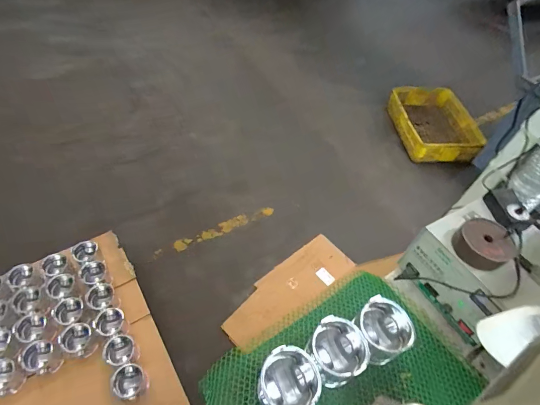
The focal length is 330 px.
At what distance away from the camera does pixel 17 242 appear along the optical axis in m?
1.547

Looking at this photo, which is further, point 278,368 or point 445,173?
point 445,173

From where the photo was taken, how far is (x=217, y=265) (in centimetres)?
164.5

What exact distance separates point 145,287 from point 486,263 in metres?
1.363

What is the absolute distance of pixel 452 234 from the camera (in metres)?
0.631

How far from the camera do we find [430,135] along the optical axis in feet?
8.140

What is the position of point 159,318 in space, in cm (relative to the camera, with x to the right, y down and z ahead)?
(-49.6, 52.2, 144.6)

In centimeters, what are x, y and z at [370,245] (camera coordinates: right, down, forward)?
(71.2, 31.1, 237.0)

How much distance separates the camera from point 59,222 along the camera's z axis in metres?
1.561

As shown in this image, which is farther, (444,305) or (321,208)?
(321,208)

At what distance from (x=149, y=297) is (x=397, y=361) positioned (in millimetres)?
1202

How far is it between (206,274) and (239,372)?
3.530 feet

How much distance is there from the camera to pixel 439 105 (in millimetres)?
2488

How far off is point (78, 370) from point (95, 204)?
862 millimetres

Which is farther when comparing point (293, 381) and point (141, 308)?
point (141, 308)

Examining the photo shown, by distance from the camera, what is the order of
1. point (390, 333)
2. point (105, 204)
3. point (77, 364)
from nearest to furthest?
point (390, 333) < point (77, 364) < point (105, 204)

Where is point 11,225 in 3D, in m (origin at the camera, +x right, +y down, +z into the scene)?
(-1.245, 0.113, 1.532)

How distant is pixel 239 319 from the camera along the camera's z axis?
1.409 m

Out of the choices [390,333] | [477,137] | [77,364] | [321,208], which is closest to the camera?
[390,333]

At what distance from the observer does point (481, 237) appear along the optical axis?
59.2 cm

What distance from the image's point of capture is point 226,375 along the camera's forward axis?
0.561m

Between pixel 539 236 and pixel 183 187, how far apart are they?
5.566 ft

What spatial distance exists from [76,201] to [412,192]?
6.872 ft
